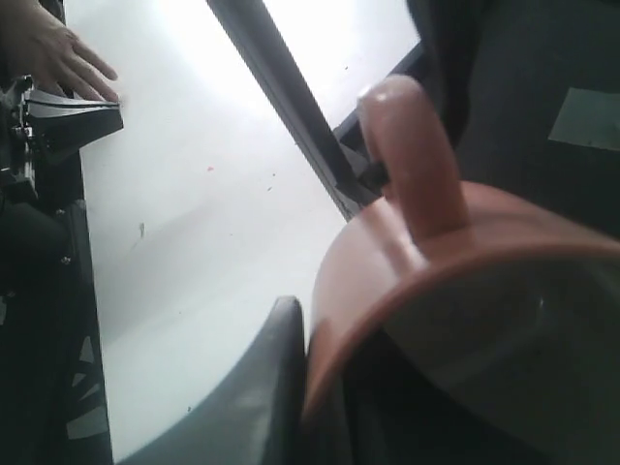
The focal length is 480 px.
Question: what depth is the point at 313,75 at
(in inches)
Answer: 21.6 inches

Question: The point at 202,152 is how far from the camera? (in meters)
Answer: 0.549 meters

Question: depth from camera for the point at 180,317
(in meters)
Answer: 0.445 meters

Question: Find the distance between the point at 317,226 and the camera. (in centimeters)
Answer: 44.6 centimeters

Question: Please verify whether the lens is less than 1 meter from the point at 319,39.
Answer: yes

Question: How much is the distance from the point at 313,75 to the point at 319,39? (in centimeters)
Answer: 6.2 centimeters

